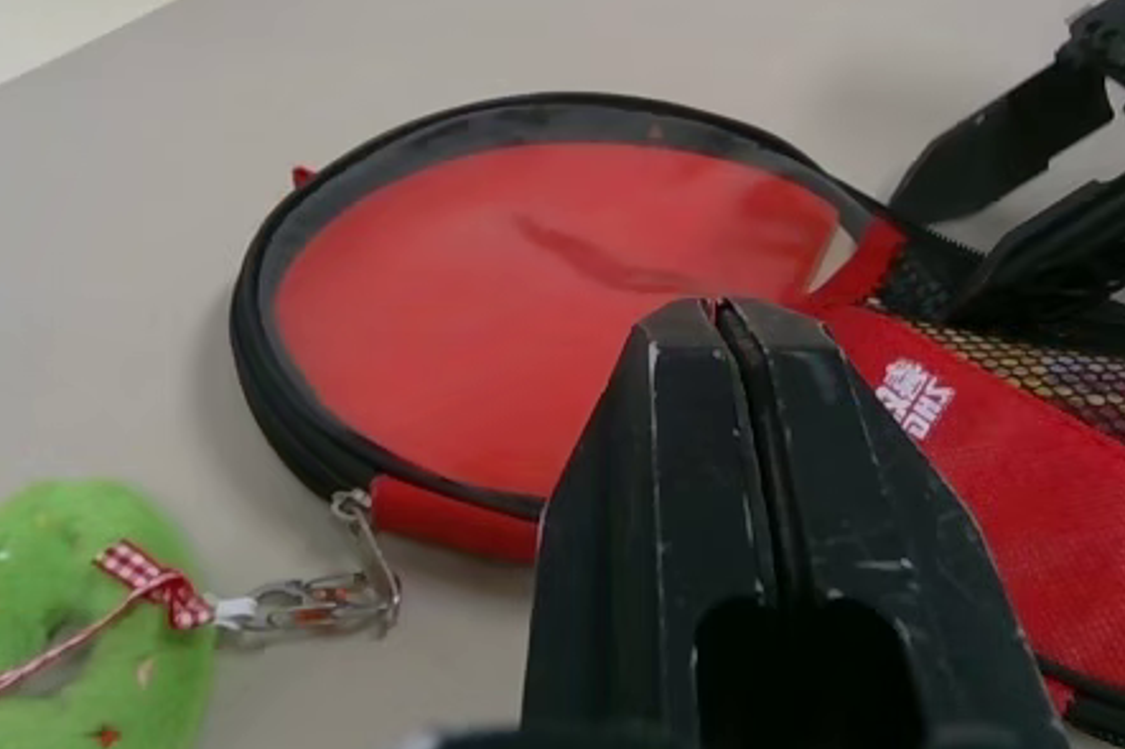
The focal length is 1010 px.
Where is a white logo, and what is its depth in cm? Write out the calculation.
Position in the image: (912, 393)
Endpoints: (883, 378), (937, 416)
Apparent size = sqrt((937 - 883)^2 + (416 - 378)^2) = 66 px
True size: about 1.4 cm
Distance = focal length * true size / apparent size = 1010 * 1.4 / 66 = 21.4 cm
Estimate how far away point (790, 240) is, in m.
0.294
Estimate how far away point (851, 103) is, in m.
0.382
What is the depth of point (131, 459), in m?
0.253
